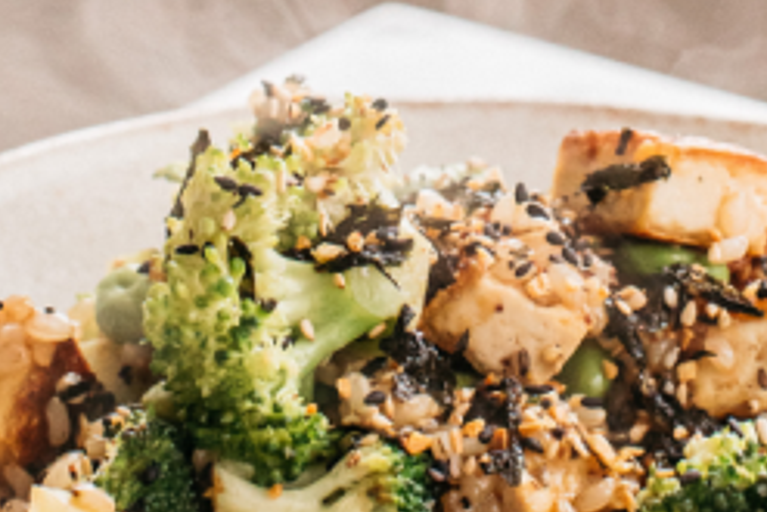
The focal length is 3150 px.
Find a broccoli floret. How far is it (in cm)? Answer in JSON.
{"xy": [281, 280], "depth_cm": 41.7}
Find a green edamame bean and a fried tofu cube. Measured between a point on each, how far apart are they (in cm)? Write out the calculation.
Green edamame bean: pixel (662, 259), depth ≈ 44.3 cm
Fried tofu cube: pixel (666, 187), depth ≈ 44.2 cm
Gap in the image plane ≈ 1.0 cm
Depth gap = 44.3 − 44.2 = 0.1 cm
Straight-line distance = √(gap in the image plane² + depth gap²) = √(1.0² + 0.1²) = 1.0 cm
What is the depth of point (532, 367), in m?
0.418
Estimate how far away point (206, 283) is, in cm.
40.6
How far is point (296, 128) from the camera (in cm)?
44.0
